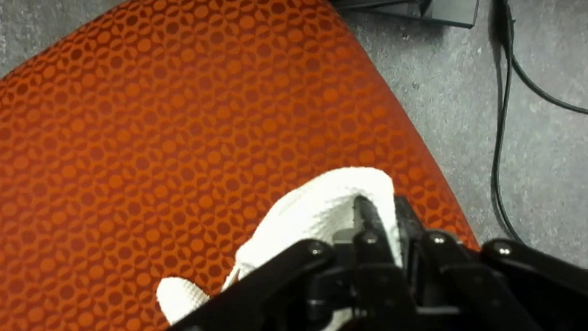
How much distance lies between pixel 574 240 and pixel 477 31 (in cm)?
47.6

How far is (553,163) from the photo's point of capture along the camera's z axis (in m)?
0.78

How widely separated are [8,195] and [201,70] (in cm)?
21.1

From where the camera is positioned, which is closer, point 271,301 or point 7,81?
point 271,301

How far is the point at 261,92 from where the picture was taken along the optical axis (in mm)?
365

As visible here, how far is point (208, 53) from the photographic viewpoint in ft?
1.21

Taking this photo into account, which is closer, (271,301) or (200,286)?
(271,301)

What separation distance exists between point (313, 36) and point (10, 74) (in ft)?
1.00

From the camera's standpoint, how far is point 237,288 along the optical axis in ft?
0.34

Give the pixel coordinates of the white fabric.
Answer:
(306, 219)

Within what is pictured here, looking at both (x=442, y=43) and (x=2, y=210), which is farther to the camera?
(x=442, y=43)

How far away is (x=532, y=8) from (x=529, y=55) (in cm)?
9.5

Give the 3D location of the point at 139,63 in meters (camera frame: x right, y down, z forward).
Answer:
(-0.144, -0.095, 0.369)

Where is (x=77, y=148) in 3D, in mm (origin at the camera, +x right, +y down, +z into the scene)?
(-200, -15, 368)

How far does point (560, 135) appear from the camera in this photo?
776 mm

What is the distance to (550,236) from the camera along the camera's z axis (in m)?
0.78

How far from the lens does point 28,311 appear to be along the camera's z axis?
36.4 cm

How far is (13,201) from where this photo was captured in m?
0.37
